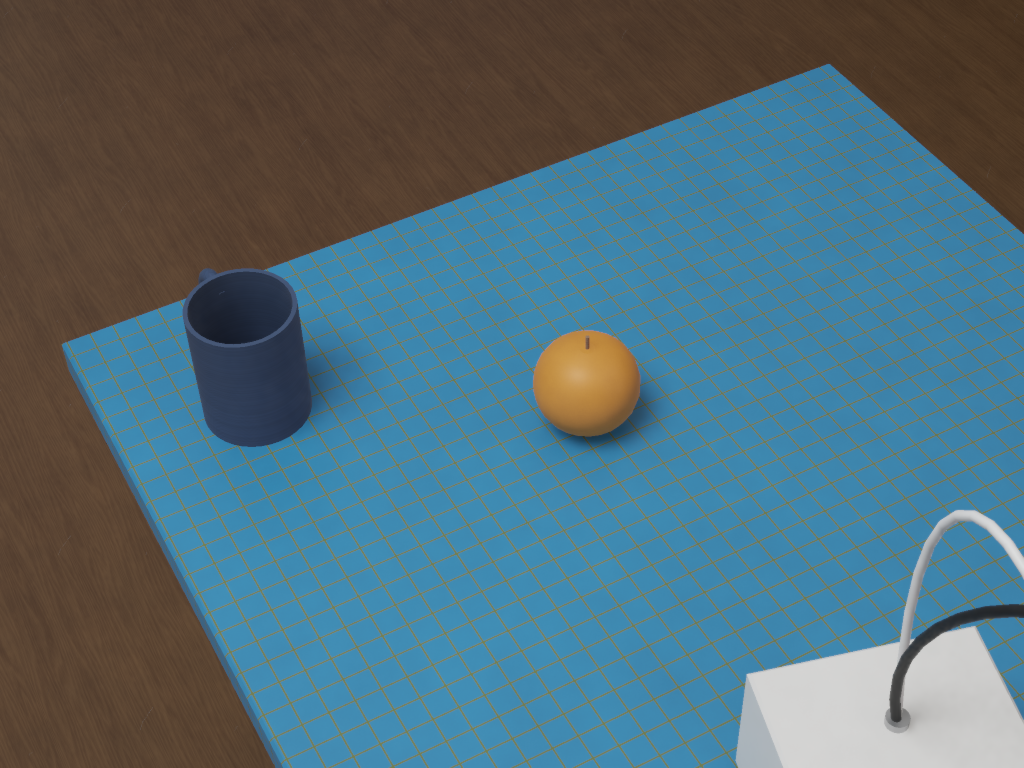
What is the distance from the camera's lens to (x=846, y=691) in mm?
909

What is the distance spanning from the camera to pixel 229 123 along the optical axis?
8.113 ft

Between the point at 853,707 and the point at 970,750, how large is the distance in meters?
0.06

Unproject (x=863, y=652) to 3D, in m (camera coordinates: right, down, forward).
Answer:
(0.183, 0.140, 0.925)

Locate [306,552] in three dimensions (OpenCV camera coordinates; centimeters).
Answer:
(-12.6, 10.3, 109.0)

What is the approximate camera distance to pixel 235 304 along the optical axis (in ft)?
3.78

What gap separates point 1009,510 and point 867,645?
5.62 inches

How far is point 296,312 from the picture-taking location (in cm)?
110.9

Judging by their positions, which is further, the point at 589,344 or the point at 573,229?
the point at 573,229

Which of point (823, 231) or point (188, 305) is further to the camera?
point (823, 231)

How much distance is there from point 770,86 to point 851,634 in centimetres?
53.0

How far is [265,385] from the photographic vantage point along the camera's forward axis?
111.5 centimetres

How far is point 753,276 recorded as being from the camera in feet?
4.11

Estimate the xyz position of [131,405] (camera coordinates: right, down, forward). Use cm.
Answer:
(-25.3, 1.4, 117.9)

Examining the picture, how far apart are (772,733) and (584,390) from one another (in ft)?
0.94

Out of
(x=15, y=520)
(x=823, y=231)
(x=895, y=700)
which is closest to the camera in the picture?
(x=895, y=700)

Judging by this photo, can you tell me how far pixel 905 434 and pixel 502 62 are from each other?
4.985 ft

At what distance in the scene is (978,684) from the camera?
2.986ft

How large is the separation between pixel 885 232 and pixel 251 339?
462 millimetres

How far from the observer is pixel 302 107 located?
2.50 metres

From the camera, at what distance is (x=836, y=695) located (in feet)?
2.98

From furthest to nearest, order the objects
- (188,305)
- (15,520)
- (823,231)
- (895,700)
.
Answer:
(15,520) → (823,231) → (188,305) → (895,700)
